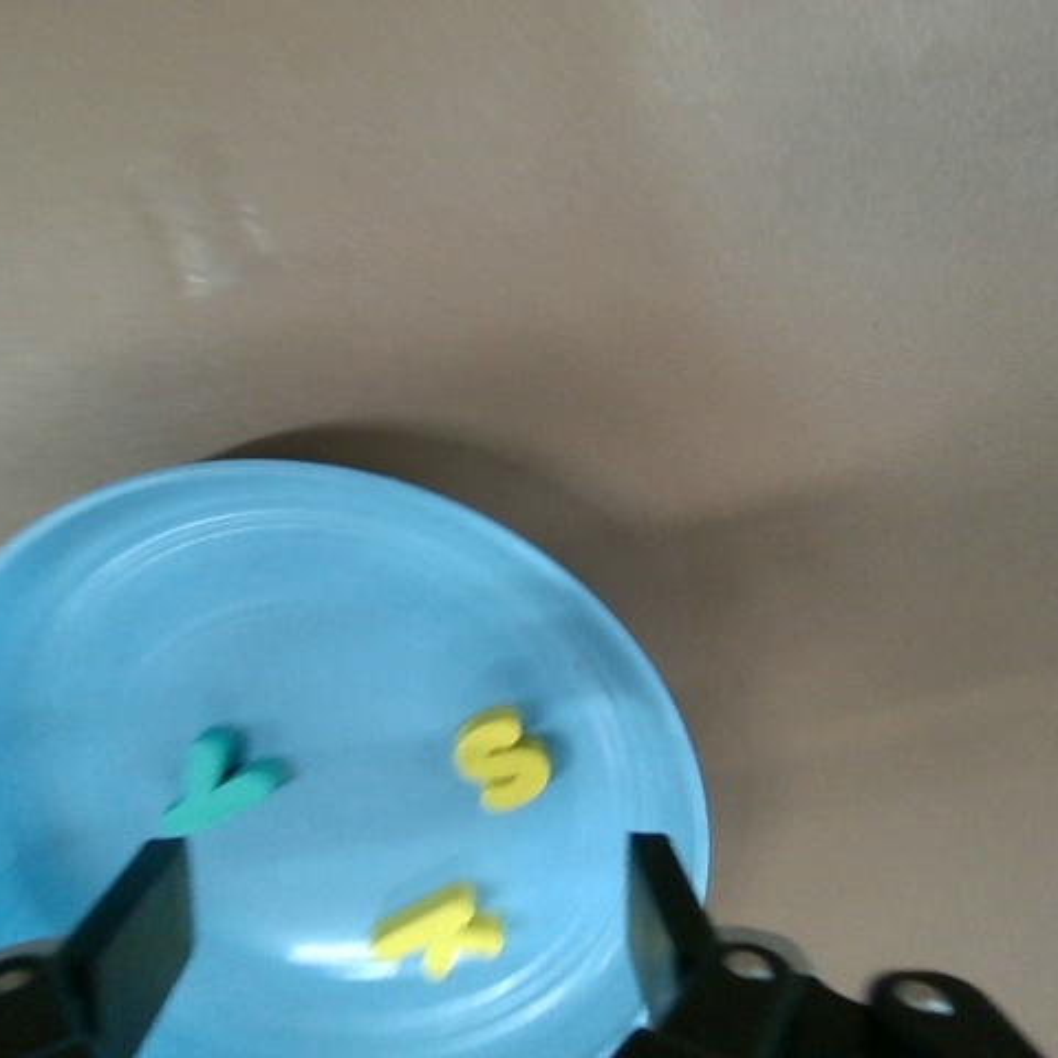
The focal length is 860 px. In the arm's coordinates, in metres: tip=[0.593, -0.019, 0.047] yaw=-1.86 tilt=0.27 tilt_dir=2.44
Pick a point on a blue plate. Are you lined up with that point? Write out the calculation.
Blue plate: at (40, 660)
Spot straight below the gripper: (446, 720)
Error right in the image ≈ -0.101 m
Error up in the image ≈ 0.016 m
Image right, in the arm's axes = (cos(yaw), sin(yaw)) = (cos(-1.86), sin(-1.86)) = (-0.285, -0.958)
Image up, in the arm's axes = (-sin(yaw), cos(yaw)) = (0.958, -0.285)
Move = error right * image right + error up * image up = -0.101 * (-0.285, -0.958) + 0.016 * (0.958, -0.285) = (0.044, 0.092) m
Goal = tip + move = (0.593, -0.019) + (0.044, 0.092) = (0.637, 0.073) m
Distance to move = sqrt(0.044^2 + 0.092^2) = 0.102 m
Lined up (within 0.02 m)? 0.102 >= 0.02, so no
